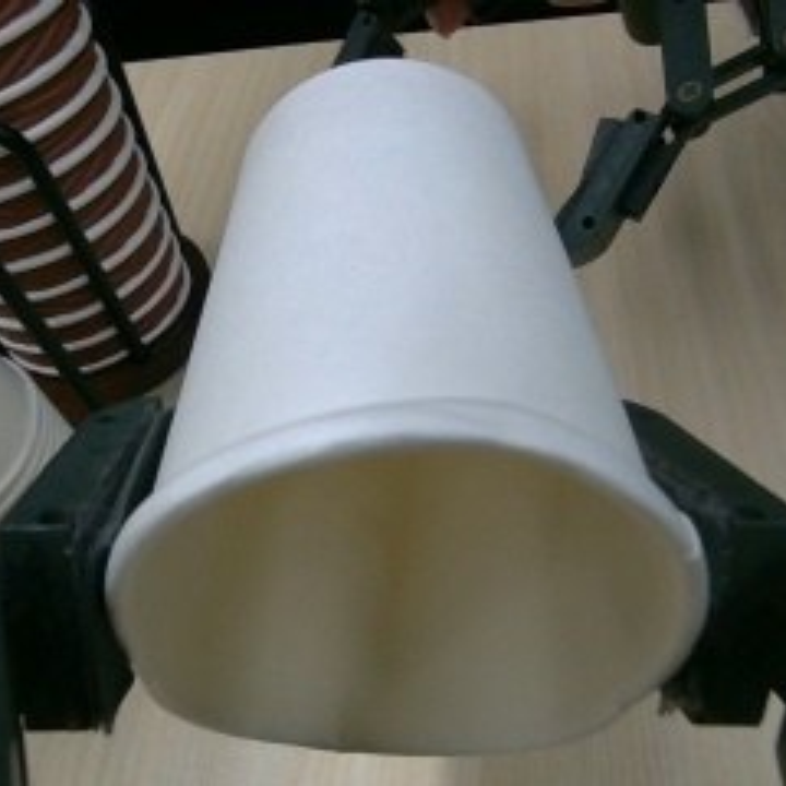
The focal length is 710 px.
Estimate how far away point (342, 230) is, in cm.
7.8
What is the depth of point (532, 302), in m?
0.073
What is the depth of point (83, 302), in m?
0.265
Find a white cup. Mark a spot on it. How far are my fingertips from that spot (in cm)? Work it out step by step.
Where the fingertips would meet: pixel (370, 440), depth ≈ 11.4 cm
White cup: pixel (443, 414), depth ≈ 5.7 cm
Forward = object depth - fingertip depth = 5.7 - 11.4 = -5.7 cm
Right of the fingertips ≈ 0.1 cm
Down from the fingertips ≈ -0.6 cm
Distance = sqrt(forward^2 + right^2 + down^2) = sqrt((-5.7)^2 + 0.1^2 + (-0.6)^2) = 5.7 cm
